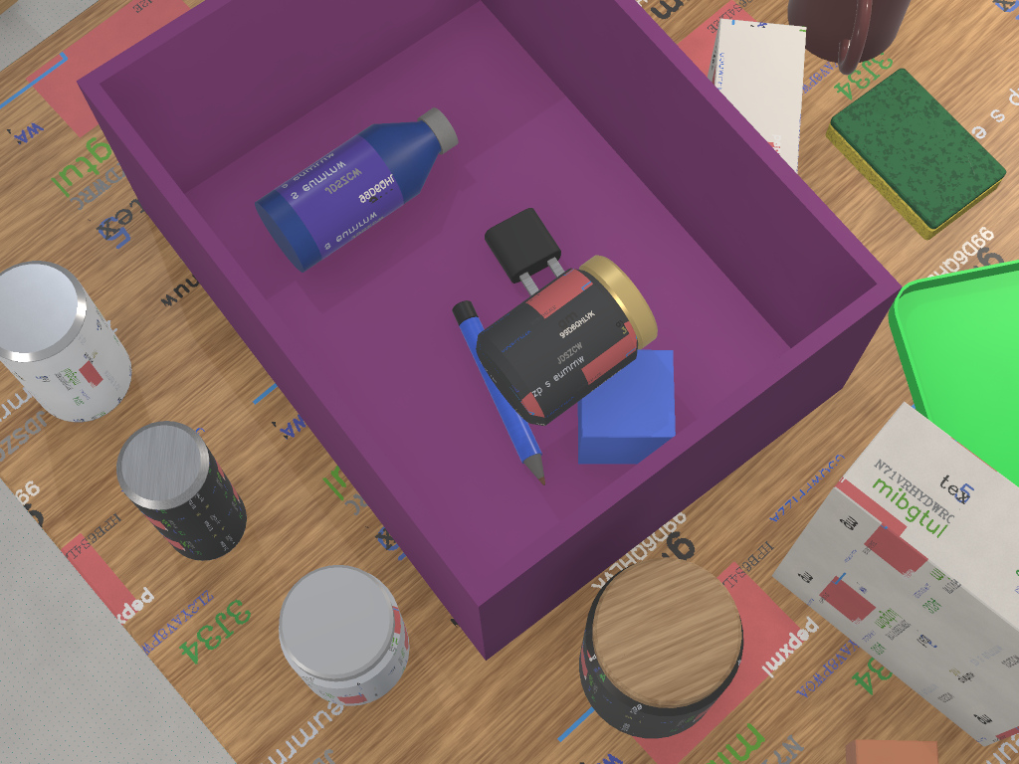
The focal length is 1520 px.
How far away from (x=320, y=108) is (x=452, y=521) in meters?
0.321

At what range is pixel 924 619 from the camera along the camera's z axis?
2.739 feet

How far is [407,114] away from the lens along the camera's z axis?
1088 millimetres

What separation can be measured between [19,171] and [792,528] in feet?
1.945

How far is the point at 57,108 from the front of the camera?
43.12 inches

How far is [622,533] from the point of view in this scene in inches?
35.78

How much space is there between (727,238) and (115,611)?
46.4 cm

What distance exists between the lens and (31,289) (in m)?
0.914

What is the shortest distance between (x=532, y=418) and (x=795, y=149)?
26.0 cm

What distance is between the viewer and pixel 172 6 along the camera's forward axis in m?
1.124

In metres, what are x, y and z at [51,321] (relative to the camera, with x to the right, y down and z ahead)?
(-0.274, -0.036, 0.907)

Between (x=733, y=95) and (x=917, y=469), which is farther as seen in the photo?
(x=733, y=95)

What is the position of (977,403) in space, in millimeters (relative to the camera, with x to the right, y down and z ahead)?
(312, 14, 1010)

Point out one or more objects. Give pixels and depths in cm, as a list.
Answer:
- sponge (915,153): 105.0 cm
- bottle (353,187): 100.8 cm

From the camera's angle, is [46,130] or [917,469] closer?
[917,469]

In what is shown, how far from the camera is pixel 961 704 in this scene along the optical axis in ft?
2.966

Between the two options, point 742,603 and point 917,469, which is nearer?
point 917,469

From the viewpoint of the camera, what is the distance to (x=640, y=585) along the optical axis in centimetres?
84.2
